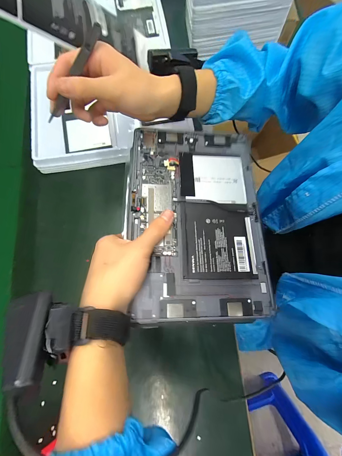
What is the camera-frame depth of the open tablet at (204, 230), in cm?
25.9
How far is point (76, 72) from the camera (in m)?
0.224
